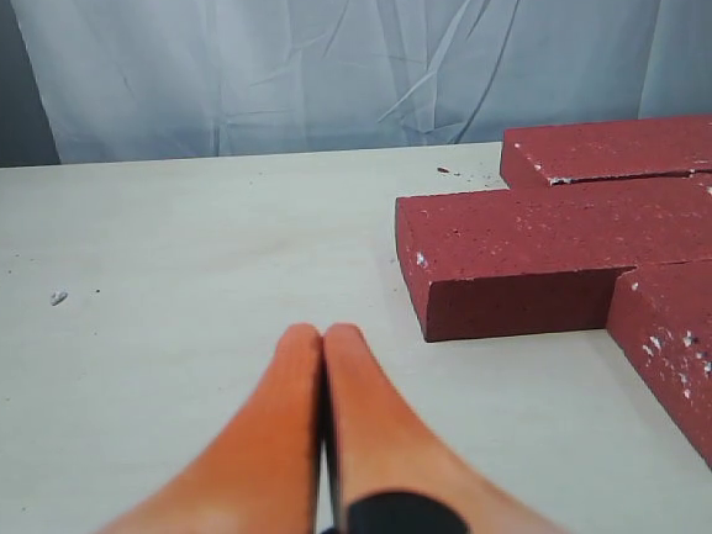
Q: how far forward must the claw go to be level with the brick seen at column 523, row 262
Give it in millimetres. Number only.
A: 260
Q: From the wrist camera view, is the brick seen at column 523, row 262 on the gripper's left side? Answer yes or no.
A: No.
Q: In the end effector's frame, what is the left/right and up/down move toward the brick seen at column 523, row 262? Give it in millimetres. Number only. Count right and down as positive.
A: [135, 99]
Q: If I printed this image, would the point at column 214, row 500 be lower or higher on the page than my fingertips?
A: Lower.
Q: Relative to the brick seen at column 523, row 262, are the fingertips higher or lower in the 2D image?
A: Lower.
